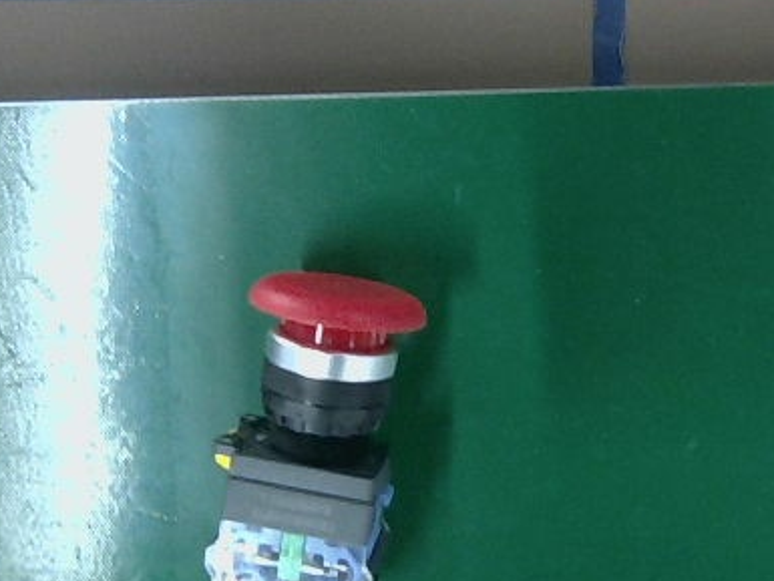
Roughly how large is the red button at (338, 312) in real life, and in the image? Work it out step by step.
True size ≈ 3.9 cm
Opposite edges: (252, 303), (424, 322)
Apparent size = √((424 - 252)² + (322 - 303)²) = 173 px
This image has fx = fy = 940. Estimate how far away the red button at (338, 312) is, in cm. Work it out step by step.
Distance from the camera = focal length × true size / apparent size = 940 × 3.9 / 173 = 21.2 cm
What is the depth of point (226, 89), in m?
0.289
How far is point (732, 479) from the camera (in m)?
0.232
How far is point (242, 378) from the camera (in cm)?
23.1
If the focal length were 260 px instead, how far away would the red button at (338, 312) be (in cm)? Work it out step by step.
Distance from the camera = focal length × true size / apparent size = 260 × 3.9 / 173 = 5.9 cm
